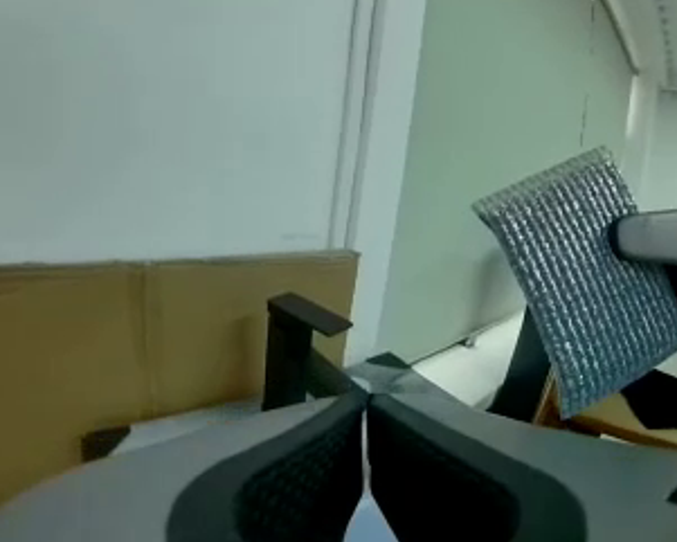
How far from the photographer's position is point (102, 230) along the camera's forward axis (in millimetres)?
339

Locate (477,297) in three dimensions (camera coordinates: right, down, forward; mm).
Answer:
(540, 112, 1264)

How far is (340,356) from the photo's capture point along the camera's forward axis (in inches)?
23.14

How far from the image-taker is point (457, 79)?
2.729ft

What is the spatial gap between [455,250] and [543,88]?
0.805 meters

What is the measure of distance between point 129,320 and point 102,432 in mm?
149

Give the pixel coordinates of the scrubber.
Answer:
(583, 271)

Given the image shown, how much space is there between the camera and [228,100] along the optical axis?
375mm

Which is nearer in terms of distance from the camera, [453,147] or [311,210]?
[311,210]

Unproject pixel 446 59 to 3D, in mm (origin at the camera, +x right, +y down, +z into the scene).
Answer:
(289, -566, 780)

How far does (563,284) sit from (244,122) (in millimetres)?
389

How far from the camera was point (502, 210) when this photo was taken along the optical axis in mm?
181

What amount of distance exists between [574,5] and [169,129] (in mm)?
1924

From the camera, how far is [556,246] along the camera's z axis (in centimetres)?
17.2

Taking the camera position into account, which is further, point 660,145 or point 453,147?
point 660,145

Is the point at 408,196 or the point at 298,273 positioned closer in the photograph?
the point at 298,273

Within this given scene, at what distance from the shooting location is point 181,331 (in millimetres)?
404

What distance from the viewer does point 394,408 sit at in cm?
9.8
